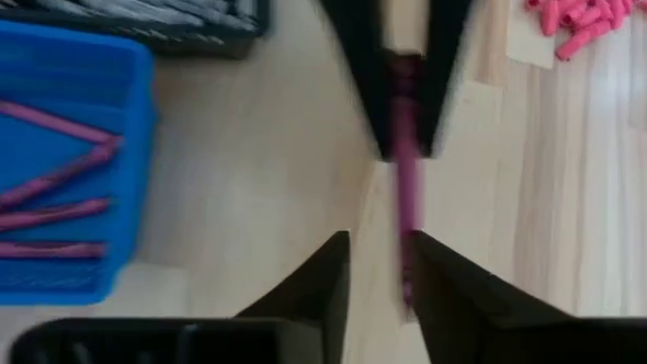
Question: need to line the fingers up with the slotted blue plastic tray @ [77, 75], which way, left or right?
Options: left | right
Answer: left

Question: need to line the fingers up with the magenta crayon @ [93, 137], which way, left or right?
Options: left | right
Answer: left

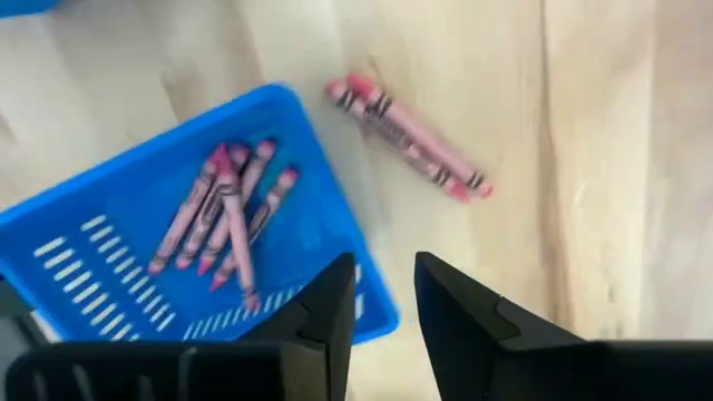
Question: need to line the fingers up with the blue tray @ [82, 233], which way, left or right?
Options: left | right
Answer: left

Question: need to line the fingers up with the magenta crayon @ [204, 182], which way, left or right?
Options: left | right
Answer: left

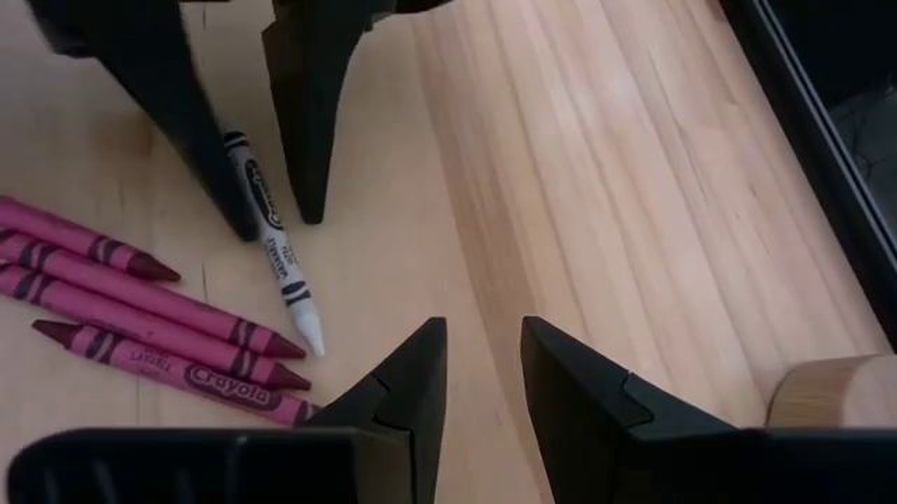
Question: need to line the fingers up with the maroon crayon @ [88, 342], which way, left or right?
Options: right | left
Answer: left

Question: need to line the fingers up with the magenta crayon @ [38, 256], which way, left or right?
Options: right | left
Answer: left

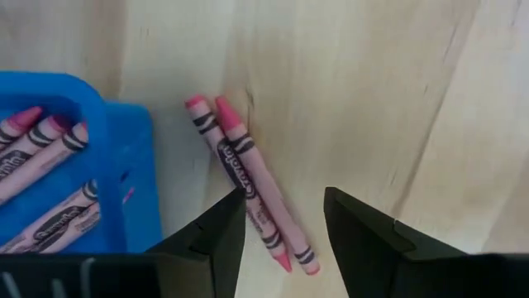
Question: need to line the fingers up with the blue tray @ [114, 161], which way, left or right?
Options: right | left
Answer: left

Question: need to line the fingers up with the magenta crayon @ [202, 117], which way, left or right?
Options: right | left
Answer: left

